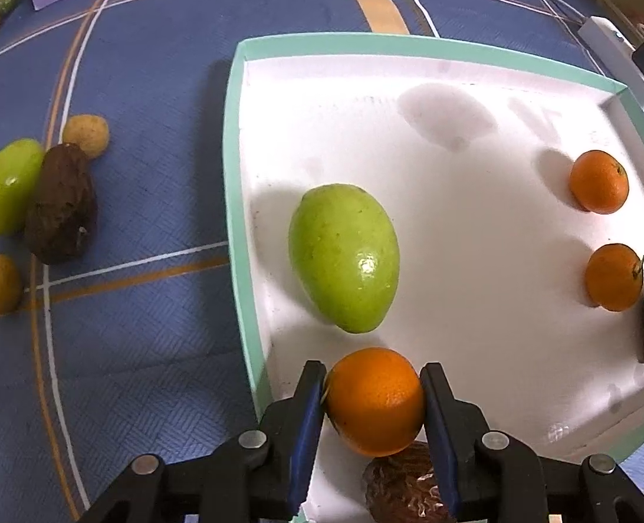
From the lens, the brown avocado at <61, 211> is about 12 centimeters away.
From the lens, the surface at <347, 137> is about 17 centimeters away.
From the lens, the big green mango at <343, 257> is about 12 centimeters away.
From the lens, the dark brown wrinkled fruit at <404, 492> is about 10 centimeters away.
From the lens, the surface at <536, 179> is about 18 centimeters away.
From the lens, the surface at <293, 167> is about 16 centimeters away.
